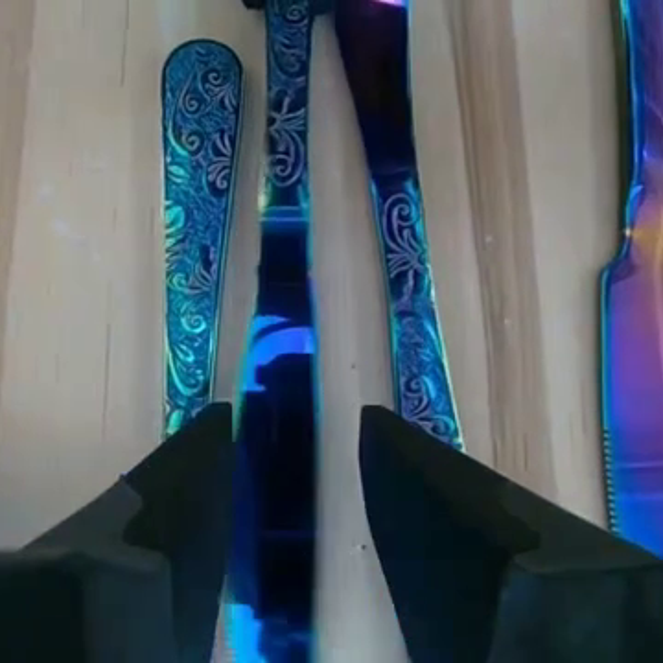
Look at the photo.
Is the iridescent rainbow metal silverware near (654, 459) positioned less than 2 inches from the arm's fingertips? nope
